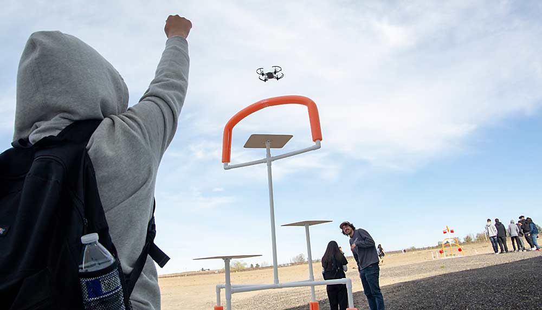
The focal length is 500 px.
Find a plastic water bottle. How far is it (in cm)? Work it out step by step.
Location: (94, 254)
Endpoints: (89, 233), (98, 270)
Apparent span = √((98 − 89)² + (270 − 233)²) = 38 px
Physical span ≈ 8.8 cm
Depth = focal length × physical span ÷ apparent span = 500 × 8.8 ÷ 38 = 115.8 cm
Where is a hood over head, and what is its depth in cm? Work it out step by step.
Location: (64, 85)
Endpoints: (17, 99), (116, 70)
Apparent span = √((116 − 17)² + (99 − 70)²) = 103 px
Physical span ≈ 27.7 cm
Depth = focal length × physical span ÷ apparent span = 500 × 27.7 ÷ 103 = 134.5 cm
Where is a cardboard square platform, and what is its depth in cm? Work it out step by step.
Location: (264, 137)
Endpoints: (244, 143), (291, 138)
Apparent span = √((291 − 244)² + (143 − 138)²) = 47 px
Physical span ≈ 34.0 cm
Depth = focal length × physical span ÷ apparent span = 500 × 34.0 ÷ 47 = 361.7 cm
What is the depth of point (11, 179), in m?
1.243
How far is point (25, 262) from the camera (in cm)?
112.7
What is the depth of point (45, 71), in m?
1.327
